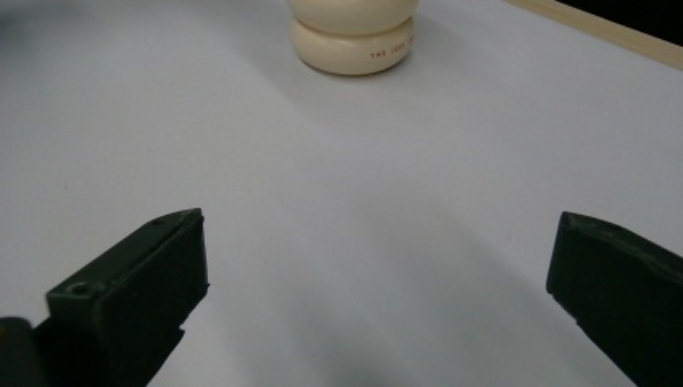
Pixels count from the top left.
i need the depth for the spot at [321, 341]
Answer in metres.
Its depth is about 0.152 metres.
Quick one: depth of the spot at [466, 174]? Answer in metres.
About 0.208 metres from the camera.
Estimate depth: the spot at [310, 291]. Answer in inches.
Looks like 6.5 inches.
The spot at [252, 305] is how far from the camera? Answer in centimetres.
It's 16.2 centimetres away.
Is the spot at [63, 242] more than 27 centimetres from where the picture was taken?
no
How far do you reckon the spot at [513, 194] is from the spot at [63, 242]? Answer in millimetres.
I get 247 millimetres.
